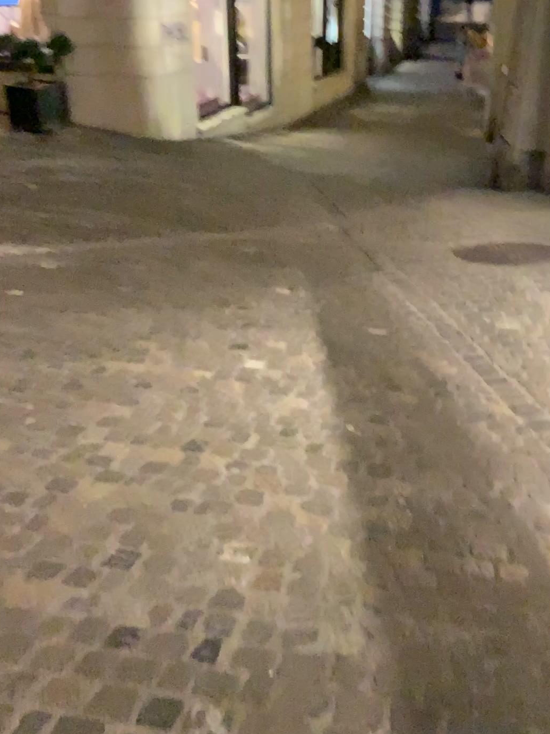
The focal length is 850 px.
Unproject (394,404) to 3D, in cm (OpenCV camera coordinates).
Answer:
(48, 15, 339)

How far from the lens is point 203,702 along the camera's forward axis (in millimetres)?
1729

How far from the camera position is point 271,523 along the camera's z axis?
246 cm

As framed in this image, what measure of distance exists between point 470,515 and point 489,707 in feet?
2.82

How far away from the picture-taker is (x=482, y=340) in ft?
13.6

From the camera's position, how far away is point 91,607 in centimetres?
205

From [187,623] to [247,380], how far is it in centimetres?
171

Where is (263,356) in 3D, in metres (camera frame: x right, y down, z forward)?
(-0.05, -0.05, 3.89)

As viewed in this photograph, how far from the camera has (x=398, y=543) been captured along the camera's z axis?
7.76ft

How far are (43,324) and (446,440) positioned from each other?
223 cm

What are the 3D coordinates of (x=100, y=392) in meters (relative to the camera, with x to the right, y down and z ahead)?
(-0.71, 0.10, 3.43)

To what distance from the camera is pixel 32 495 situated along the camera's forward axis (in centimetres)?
260

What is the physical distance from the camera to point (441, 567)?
2244 millimetres

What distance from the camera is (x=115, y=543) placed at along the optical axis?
7.66 ft

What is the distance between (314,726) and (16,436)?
175 cm

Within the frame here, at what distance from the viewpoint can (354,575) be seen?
2201 millimetres
